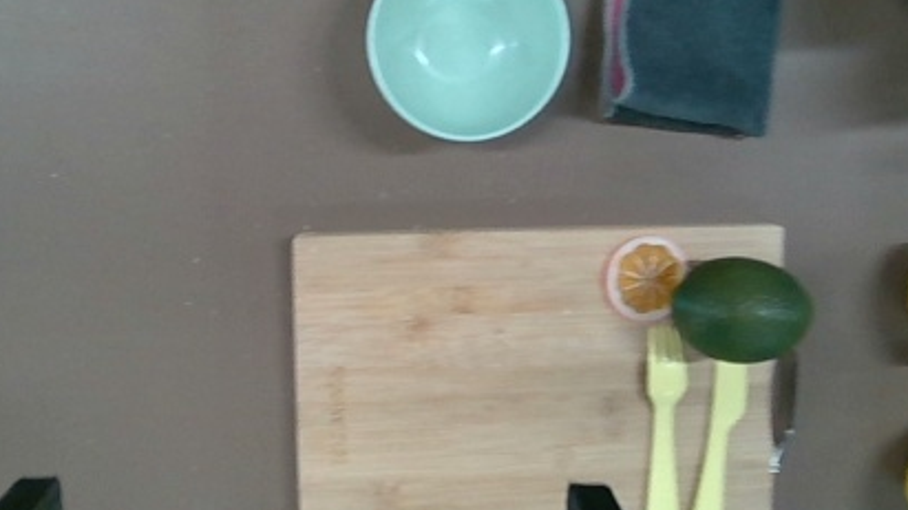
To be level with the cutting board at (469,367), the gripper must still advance 0.395 m.
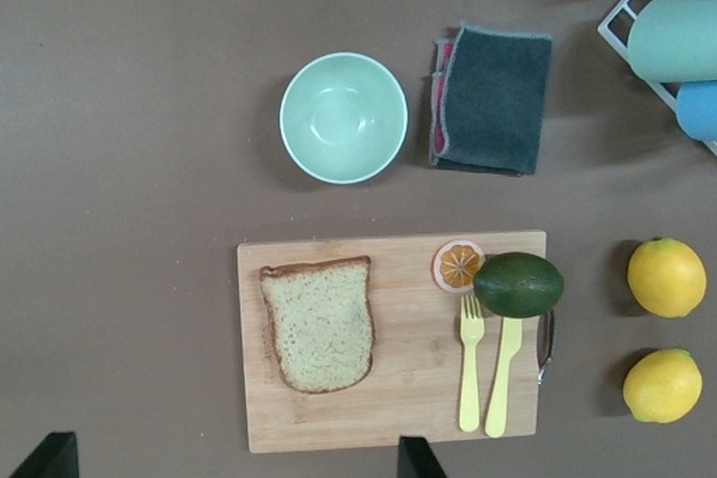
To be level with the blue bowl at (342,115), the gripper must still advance 0.403 m.
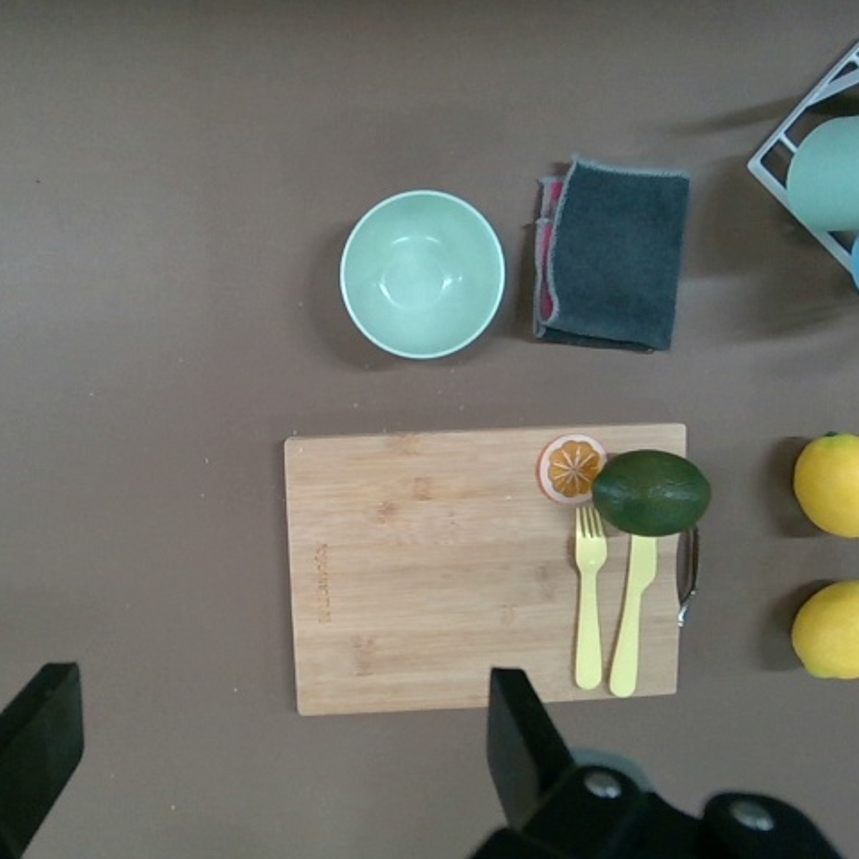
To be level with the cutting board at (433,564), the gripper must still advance 0.398 m.
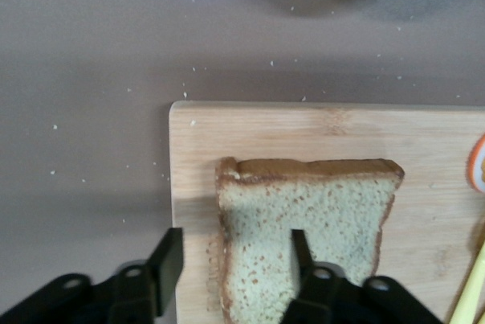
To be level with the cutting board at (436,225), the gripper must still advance 0.066 m.
